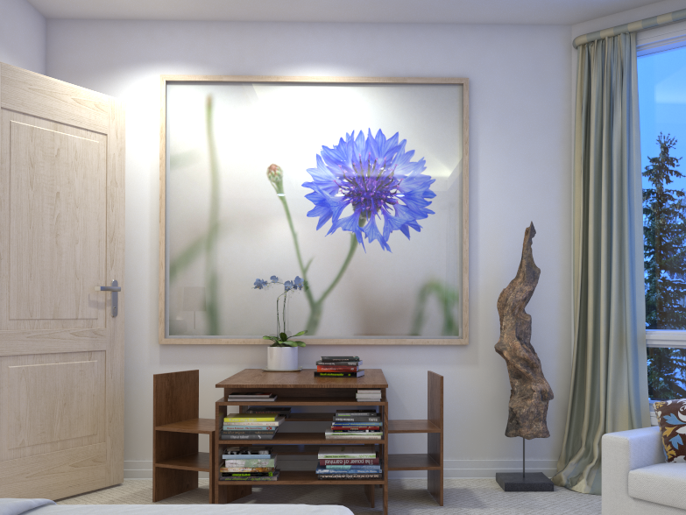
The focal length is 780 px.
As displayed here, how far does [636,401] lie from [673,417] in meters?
1.03

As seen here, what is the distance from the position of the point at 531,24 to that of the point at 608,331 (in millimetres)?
1738

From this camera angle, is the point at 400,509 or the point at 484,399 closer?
the point at 400,509

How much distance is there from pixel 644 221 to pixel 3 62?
3297 millimetres

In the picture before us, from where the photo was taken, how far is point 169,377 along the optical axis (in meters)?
3.81

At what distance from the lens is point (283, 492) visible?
3858 millimetres

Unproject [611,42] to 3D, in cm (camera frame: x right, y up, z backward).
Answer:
(141, 113, -410)

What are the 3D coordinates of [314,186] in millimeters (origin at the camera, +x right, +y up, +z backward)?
(-152, 388, -4281)

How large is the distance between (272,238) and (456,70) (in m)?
1.38

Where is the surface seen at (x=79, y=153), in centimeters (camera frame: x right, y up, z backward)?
(-129, 51, -391)

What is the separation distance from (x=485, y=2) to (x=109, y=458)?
3.03 meters

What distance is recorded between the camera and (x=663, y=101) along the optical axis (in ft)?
13.2

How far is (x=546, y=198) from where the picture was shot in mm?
4265

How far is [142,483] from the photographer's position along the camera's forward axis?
161 inches

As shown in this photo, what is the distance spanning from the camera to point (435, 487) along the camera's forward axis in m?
3.67

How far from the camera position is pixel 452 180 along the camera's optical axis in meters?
4.27

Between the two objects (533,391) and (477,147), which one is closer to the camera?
(533,391)

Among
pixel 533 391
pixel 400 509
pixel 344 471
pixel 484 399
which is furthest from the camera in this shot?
pixel 484 399

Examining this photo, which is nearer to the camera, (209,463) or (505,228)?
(209,463)

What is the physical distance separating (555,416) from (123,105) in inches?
112

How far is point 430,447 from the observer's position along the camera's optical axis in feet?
12.5

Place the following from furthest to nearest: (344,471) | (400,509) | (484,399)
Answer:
(484,399) → (400,509) → (344,471)

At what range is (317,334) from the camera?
13.9ft
